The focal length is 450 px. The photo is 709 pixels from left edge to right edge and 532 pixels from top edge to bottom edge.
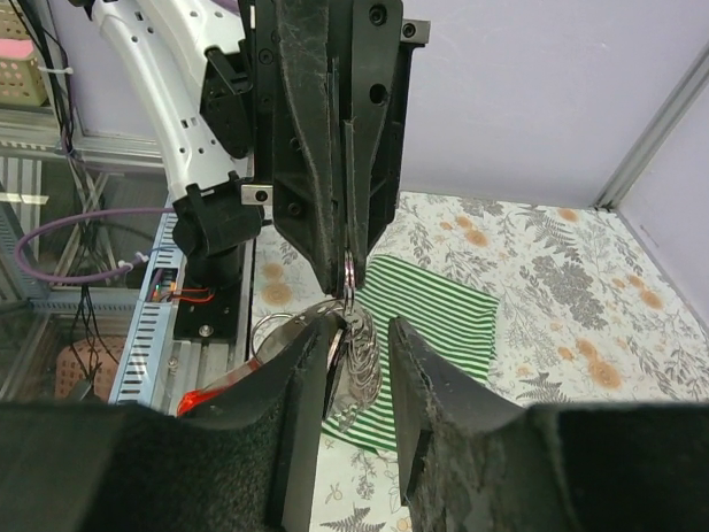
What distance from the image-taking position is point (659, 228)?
83.8 cm

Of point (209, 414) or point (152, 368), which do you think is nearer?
point (209, 414)

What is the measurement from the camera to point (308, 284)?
60.5 centimetres

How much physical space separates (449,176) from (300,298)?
44.0 cm

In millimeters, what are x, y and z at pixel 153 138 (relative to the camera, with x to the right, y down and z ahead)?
(-337, -214, 755)

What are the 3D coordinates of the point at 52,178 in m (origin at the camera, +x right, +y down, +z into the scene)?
(-0.469, -0.136, 0.698)

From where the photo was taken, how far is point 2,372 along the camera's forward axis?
86.7cm

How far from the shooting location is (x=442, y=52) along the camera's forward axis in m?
0.702

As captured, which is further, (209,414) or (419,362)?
(419,362)

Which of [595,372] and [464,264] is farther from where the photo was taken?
[464,264]

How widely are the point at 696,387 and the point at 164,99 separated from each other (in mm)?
758

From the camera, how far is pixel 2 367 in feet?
2.873

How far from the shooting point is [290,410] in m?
0.074

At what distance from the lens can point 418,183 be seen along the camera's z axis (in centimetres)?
87.7

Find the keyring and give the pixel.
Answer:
(349,268)

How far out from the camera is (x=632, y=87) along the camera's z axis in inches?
30.45

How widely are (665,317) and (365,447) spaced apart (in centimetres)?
55.1

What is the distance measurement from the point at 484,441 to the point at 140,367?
504 mm
